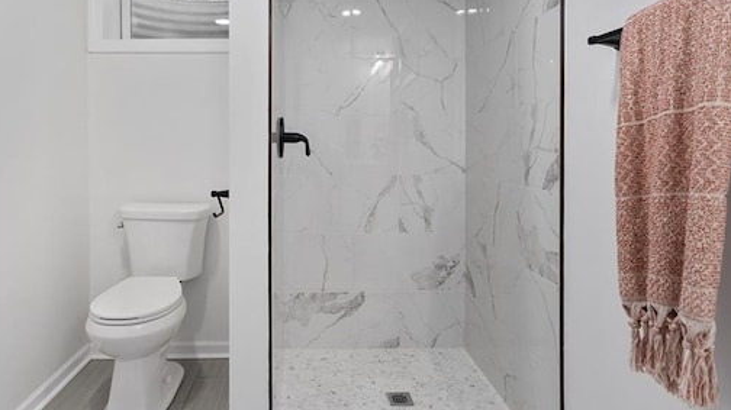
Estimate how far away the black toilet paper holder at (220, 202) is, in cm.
260.7
